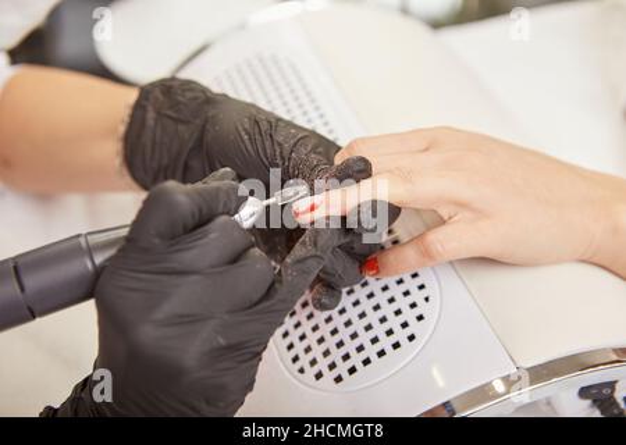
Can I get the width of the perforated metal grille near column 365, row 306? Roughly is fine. 10 cm
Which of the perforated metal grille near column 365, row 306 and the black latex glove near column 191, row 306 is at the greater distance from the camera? the perforated metal grille
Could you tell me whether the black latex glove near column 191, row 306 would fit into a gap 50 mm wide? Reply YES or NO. NO
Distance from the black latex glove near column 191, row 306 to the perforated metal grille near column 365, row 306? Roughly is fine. 12 cm
